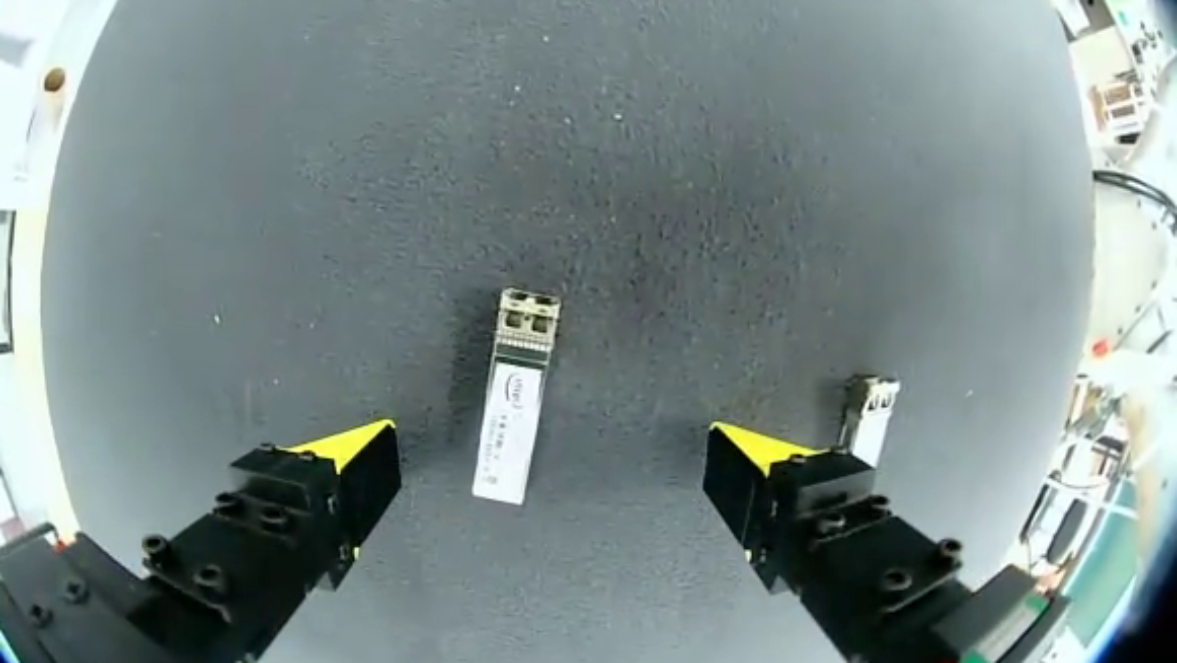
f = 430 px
**Question:** What's the depth to the white label at (511, 420)? Report lengths in centimetres. Roughly is fine.
**Answer:** approx. 10 cm

**Question:** Verify: width of the white label at (511, 420) > 3 cm?
**Answer:** nope

